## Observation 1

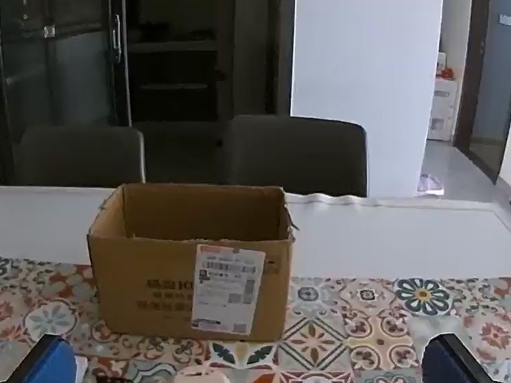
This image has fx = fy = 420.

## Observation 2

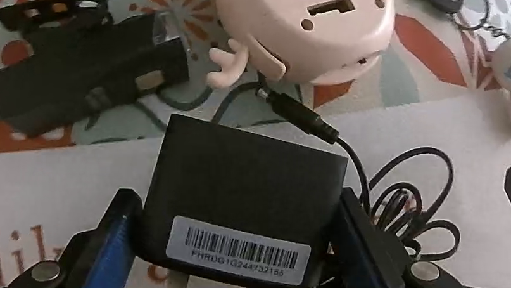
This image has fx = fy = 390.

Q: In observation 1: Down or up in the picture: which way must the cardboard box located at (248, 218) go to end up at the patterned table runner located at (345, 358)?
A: down
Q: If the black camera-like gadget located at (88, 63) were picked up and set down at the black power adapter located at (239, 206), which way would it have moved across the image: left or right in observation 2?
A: right
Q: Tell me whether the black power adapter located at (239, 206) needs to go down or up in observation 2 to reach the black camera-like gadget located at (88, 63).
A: up
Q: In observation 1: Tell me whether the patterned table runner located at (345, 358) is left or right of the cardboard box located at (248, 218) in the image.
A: right
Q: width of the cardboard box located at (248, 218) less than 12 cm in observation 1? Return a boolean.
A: False
